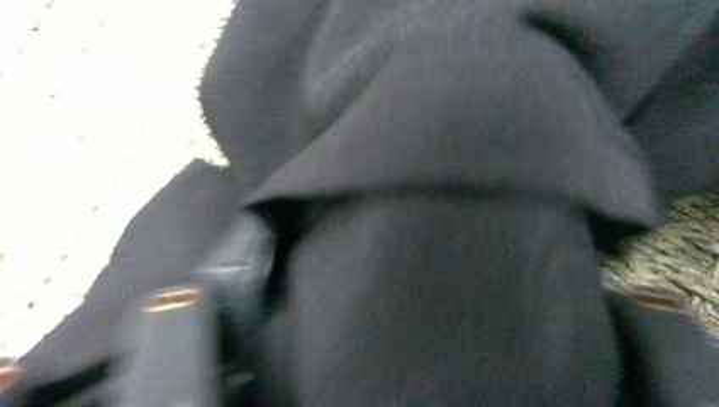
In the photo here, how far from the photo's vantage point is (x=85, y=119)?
0.530 ft

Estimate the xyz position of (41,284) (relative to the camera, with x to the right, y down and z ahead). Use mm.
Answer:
(-135, 35, 155)

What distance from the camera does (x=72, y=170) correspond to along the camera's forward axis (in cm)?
16.0

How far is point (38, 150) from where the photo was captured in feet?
0.54

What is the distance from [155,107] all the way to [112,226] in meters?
0.05

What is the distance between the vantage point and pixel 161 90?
157 millimetres

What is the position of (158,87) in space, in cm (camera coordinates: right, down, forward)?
(-8.6, -5.0, 15.7)

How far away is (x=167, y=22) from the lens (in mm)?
160

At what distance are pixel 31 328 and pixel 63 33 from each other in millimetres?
132

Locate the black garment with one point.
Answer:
[441,128]

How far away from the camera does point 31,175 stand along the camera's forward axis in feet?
0.54

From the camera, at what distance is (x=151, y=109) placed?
0.513 ft

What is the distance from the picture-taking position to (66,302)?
150 millimetres

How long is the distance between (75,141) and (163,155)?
47 mm

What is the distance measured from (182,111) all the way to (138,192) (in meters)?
0.04
